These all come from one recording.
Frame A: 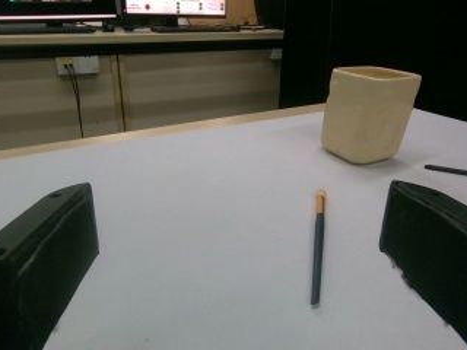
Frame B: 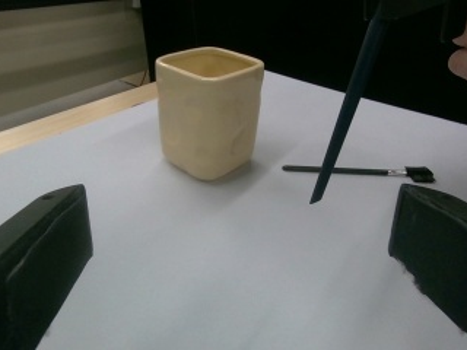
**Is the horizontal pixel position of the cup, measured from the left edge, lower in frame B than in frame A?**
Yes

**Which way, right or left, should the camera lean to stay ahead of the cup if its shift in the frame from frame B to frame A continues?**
Right

